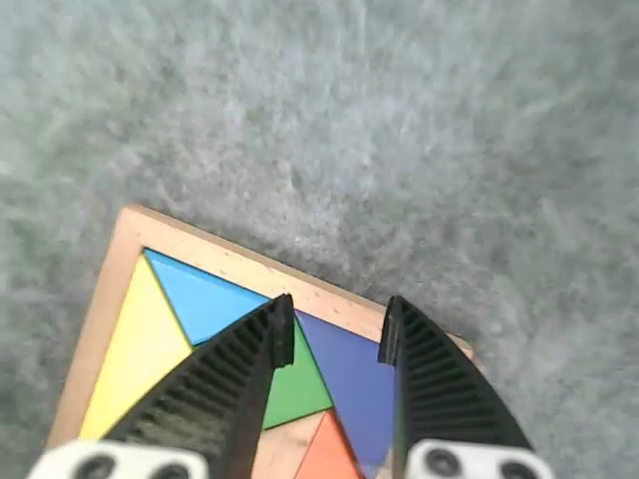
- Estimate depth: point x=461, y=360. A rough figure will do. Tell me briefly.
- It's about 101 mm away.
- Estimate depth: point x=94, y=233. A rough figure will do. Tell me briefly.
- It's about 153 mm away.
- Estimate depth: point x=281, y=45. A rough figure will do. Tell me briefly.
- It's about 138 mm away.
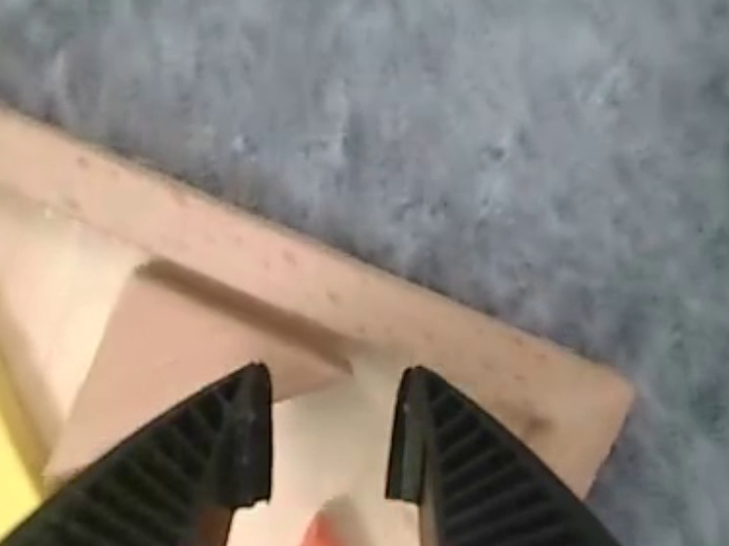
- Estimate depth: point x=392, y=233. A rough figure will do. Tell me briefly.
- It's about 136 mm away.
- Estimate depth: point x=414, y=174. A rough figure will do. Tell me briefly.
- It's about 134 mm away.
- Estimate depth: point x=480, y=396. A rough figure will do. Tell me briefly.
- It's about 135 mm away.
